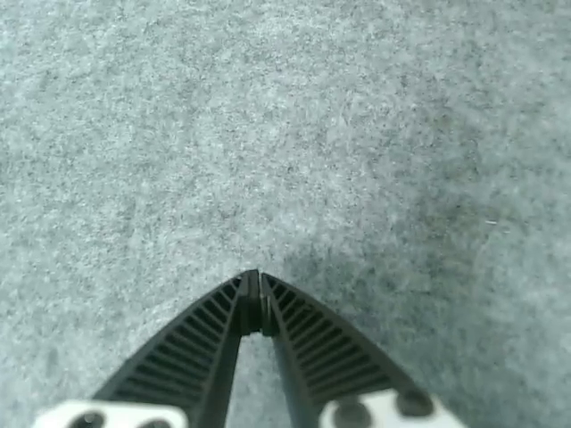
<question>What is the distance between the spot at 550,137 and the spot at 130,47, measured point to point? (in meters) Answer in a sentence.</question>
<answer>The real-world distance between the spot at 550,137 and the spot at 130,47 is approximately 0.198 m.</answer>
<question>From where this photo was taken, how far away is the spot at 130,47? (in meters) Answer in a sentence.</question>
<answer>The camera sees the spot at 130,47 at a depth of 0.201 m.</answer>
<question>Which object lies further away from the lens, the spot at 400,95 or the spot at 558,315? Answer in a sentence.</question>
<answer>Of the spot at 400,95 and the spot at 558,315, the one sitting further away is the spot at 400,95.</answer>
<question>Length of the straight line joining the spot at 558,315 and the spot at 506,361? (in meters) Answer in a sentence.</question>
<answer>The direct distance between the spot at 558,315 and the spot at 506,361 works out to 0.027 m.</answer>
<question>whether the spot at 454,284 is farther from the viewer than the spot at 175,391
True or false?</question>
<answer>true</answer>
